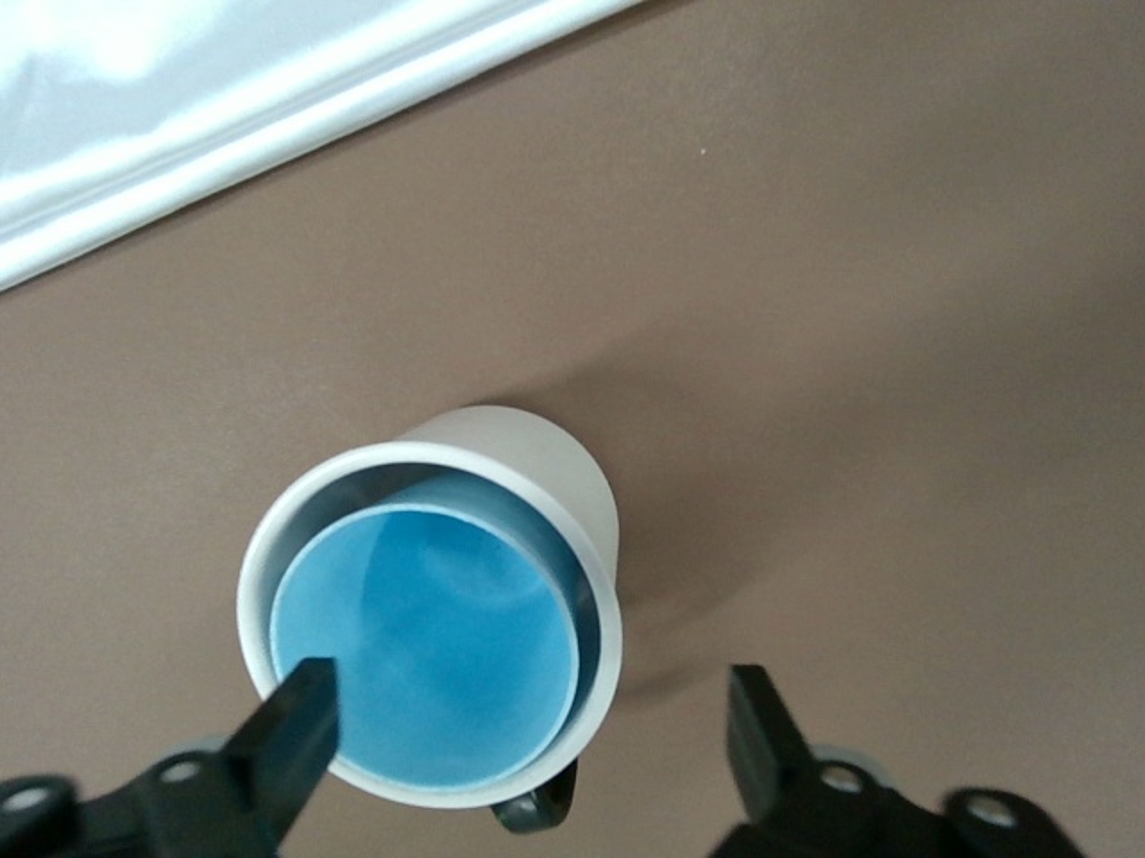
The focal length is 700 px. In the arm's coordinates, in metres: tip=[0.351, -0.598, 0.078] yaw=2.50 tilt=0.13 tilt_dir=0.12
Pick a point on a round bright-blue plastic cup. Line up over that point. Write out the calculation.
Round bright-blue plastic cup: pixel (430, 653)
Spot straight below the gripper: (540, 677)
Gap right in the image ≈ -0.035 m
Gap up in the image ≈ -0.006 m (as if seen from straight overhead; perspective puts the point's pixel above the landing spot)
Image right, in the arm's axes = (cos(yaw), sin(yaw)) = (cos(2.50), sin(2.50)) = (-0.801, 0.598)
Image up, in the arm's axes = (-sin(yaw), cos(yaw)) = (-0.598, -0.801)
Move = gap right × image right + gap up × image up = -0.035 × (-0.801, 0.598) + (-0.006) × (-0.598, -0.801) = (0.032, -0.016) m
Goal = tip + move = (0.351, -0.598) + (0.032, -0.016) = (0.383, -0.614) m
Distance to move = √(0.032² + (-0.016)²) = 0.036 m
Already lined up (within 0.02 m)? 0.036 ≥ 0.02, so no
